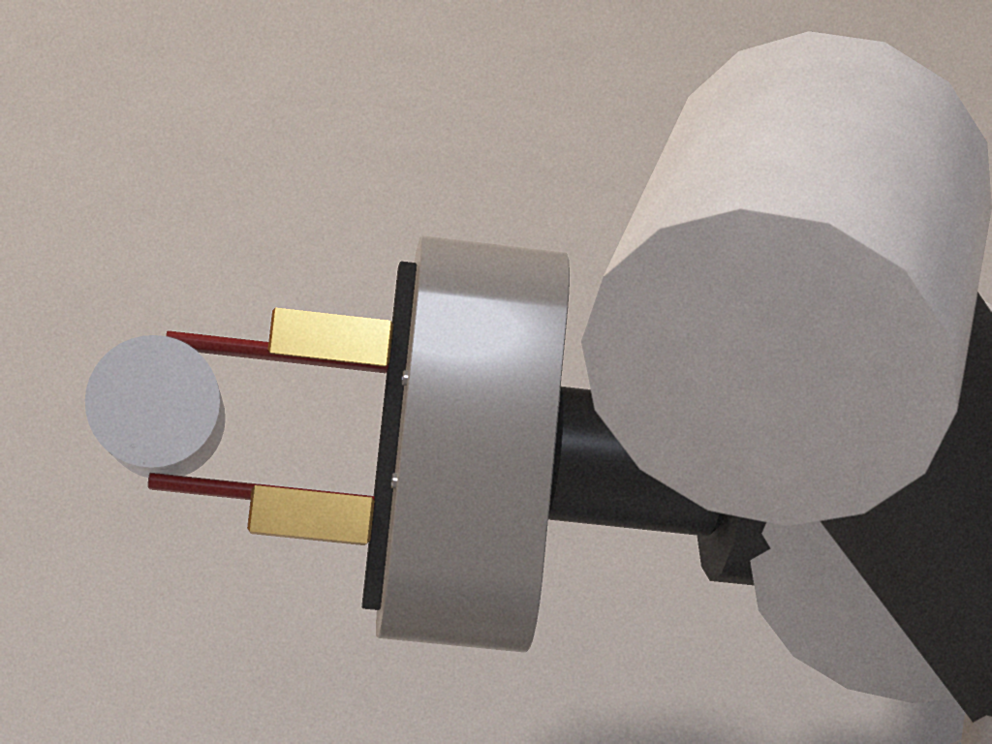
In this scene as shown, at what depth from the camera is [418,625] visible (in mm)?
619

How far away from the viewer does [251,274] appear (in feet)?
3.220

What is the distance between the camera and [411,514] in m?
0.615

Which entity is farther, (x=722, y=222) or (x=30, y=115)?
(x=30, y=115)

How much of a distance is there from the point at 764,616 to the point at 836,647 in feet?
0.086

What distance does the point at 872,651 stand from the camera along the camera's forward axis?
25.21 inches

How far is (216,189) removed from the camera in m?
1.052

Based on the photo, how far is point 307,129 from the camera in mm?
1110

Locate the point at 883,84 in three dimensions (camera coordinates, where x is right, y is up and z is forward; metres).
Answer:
(0.108, 0.080, 0.531)

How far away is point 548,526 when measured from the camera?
82.0 centimetres

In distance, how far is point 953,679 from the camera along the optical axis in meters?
0.567

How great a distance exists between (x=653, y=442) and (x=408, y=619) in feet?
0.445

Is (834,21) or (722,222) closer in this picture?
(722,222)

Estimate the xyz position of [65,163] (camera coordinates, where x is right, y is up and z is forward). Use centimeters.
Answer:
(-24.2, 11.7, 107.5)

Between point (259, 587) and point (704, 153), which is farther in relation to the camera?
point (259, 587)

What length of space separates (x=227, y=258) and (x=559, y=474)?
1.340 ft

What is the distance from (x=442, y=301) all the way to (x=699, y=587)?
22.3 cm
